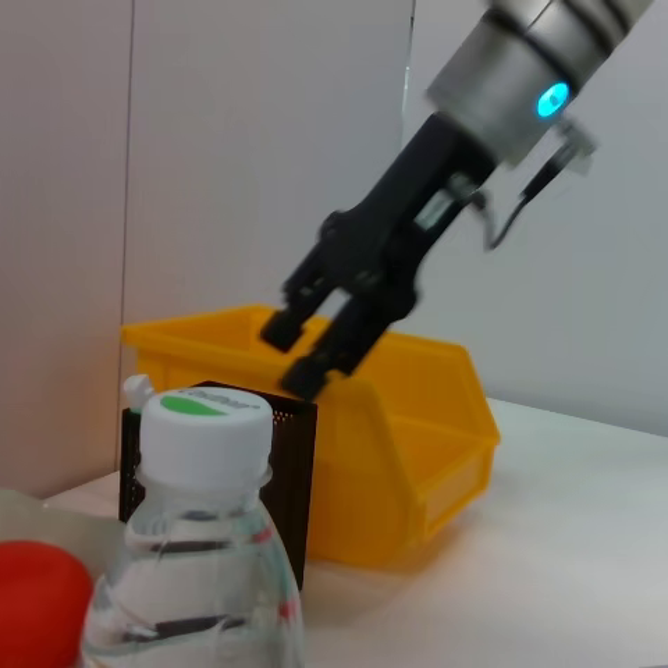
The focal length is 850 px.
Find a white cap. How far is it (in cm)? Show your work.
Location: (205, 434)
Opposite edges: (141, 439), (270, 439)
Size in pixels = 270 - 141 = 129 px
Real size ≈ 3.1 cm
Distance from the camera = focal length × real size / size in pixels = 850 × 3.1 / 129 = 20.4 cm
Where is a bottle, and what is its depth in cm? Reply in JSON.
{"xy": [198, 590], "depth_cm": 21.2}
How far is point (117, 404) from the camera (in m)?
0.621
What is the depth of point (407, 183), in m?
0.389
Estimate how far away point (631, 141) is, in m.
0.860
